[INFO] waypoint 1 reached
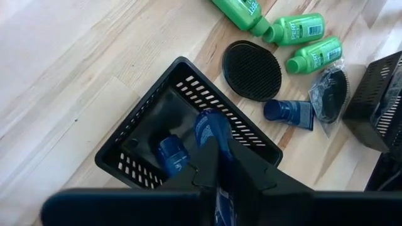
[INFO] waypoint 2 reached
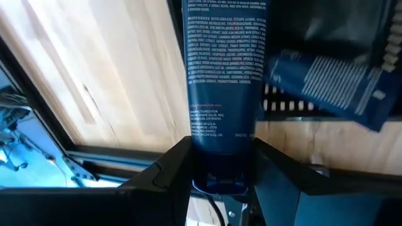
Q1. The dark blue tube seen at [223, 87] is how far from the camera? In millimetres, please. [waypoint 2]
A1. 84 mm

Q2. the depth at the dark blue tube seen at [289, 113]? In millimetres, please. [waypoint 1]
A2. 271 mm

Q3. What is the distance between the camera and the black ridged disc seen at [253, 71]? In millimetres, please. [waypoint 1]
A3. 268 mm

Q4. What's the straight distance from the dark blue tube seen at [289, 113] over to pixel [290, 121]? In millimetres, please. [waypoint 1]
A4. 19 mm

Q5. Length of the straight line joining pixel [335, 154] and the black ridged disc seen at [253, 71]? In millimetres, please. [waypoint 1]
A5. 219 mm

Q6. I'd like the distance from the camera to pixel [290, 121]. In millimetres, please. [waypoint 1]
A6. 284 mm

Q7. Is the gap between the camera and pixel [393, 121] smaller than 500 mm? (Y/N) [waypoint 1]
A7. Y

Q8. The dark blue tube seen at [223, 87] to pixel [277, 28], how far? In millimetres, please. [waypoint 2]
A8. 111 mm

